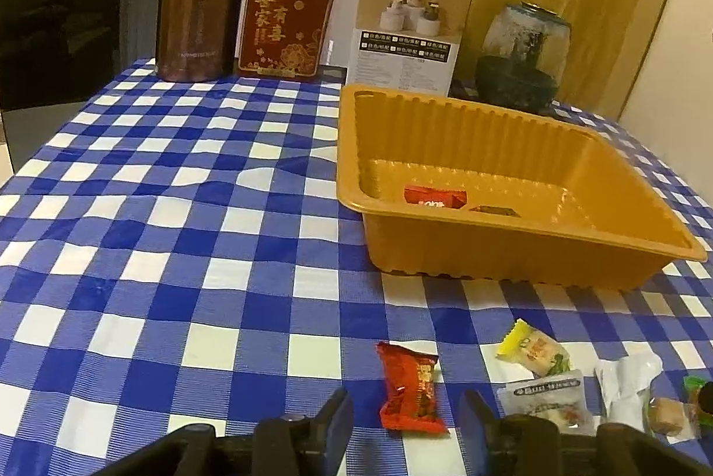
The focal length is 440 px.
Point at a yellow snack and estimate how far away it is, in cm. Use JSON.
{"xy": [525, 346], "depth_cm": 24.9}
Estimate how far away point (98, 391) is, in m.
0.170
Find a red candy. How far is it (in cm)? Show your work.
Pixel: (408, 409)
Opposite edges: (409, 350), (414, 430)
Size in pixels = √((414 - 409)² + (430 - 350)²) = 80 px
Real size ≈ 4.0 cm
Distance = focal length × real size / size in pixels = 440 × 4.0 / 80 = 22.0 cm
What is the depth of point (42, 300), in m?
0.193
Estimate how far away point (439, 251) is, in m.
0.268
